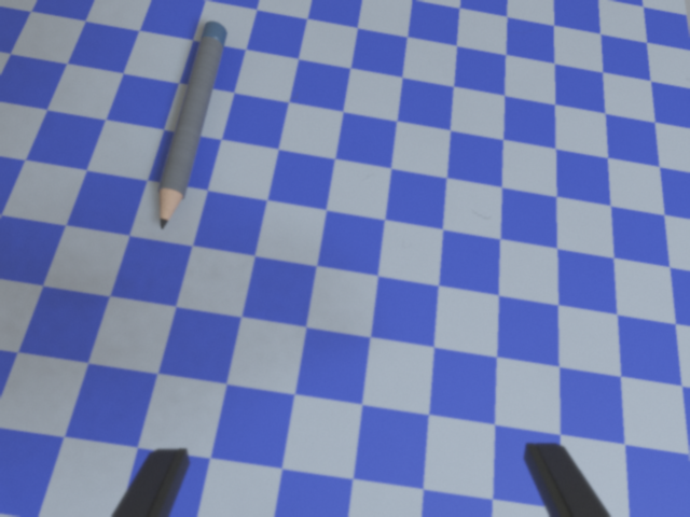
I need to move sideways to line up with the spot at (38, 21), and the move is 13.3 cm to the left.
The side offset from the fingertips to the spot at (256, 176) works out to 3.8 cm to the left.
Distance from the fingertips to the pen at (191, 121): 13.3 cm.
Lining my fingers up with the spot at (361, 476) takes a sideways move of 0.3 cm to the right.
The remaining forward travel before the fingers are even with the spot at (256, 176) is 9.8 cm.
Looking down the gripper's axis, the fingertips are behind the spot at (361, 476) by 2.9 cm.
